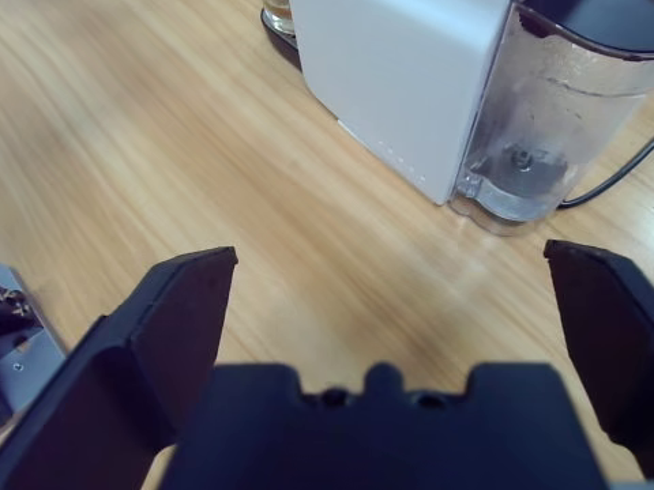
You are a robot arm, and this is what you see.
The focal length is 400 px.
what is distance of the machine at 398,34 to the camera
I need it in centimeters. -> ~23 cm
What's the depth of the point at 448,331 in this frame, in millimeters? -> ~275 mm
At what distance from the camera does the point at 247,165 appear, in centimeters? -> ~36 cm
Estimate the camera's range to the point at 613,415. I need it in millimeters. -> ~75 mm
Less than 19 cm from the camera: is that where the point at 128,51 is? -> no
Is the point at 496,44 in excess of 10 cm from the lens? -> yes
